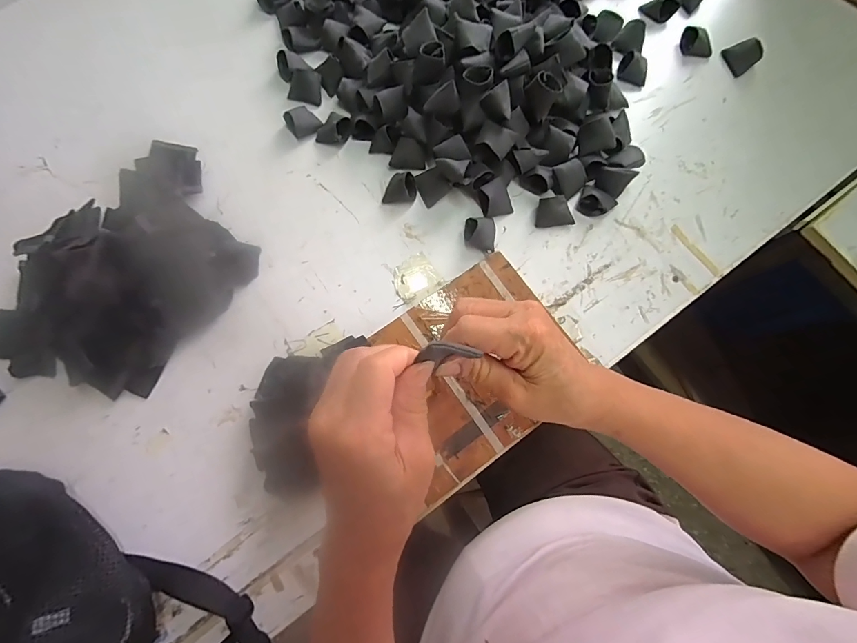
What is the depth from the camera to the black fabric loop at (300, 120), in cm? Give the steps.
Opposite edges: (290, 109), (315, 133)
Physical size across the view: about 4.4 cm
Size in pixels = sqrt((315 - 290)^2 + (133 - 109)^2) = 35 px
Focal length: about 400 px
Distance from the camera = focal length * physical size / size in pixels = 400 * 4.4 / 35 = 50.3 cm
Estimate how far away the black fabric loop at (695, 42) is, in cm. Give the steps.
Opposite edges: (678, 46), (711, 46)
Physical size across the view: about 4.3 cm
Size in pixels = 711 - 678 = 33 px
Distance from the camera = focal length * physical size / size in pixels = 400 * 4.3 / 33 = 52.1 cm
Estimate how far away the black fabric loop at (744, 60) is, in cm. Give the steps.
Opposite edges: (727, 66), (762, 44)
Physical size across the view: about 5.4 cm
Size in pixels = sqrt((762 - 727)^2 + (66 - 44)^2) = 41 px
Distance from the camera = focal length * physical size / size in pixels = 400 * 5.4 / 41 = 52.7 cm
